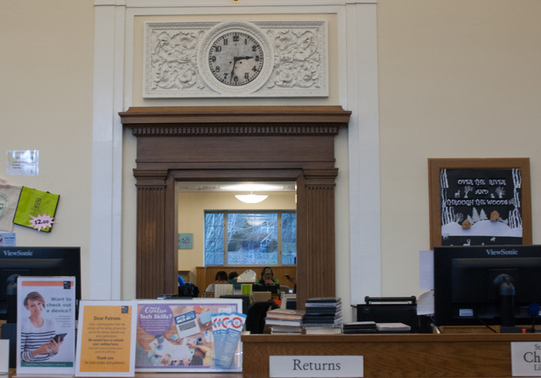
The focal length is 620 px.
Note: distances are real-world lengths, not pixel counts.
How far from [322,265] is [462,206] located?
47.0 inches

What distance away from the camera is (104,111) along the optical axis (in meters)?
4.99

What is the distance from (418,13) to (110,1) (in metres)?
2.52

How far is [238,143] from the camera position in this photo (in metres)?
5.03

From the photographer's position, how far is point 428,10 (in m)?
5.09

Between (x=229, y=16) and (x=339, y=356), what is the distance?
3478 mm

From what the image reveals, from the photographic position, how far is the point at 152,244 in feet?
16.2

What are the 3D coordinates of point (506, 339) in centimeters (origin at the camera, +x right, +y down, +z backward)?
(91, 58, -247)

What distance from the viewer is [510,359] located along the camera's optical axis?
8.08 feet

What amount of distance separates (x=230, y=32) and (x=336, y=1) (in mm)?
903

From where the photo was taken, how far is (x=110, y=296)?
492 centimetres

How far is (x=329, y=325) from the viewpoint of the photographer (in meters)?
2.72

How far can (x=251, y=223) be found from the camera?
11.3 metres

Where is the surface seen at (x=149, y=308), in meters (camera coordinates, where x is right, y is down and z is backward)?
(-0.49, 0.48, -2.50)

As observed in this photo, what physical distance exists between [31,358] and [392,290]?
3.15m

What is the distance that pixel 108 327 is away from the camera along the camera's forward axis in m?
2.42

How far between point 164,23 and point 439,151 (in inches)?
96.8

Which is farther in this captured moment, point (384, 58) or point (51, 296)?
point (384, 58)

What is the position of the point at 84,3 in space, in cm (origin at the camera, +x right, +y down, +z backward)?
(-154, -154, -507)
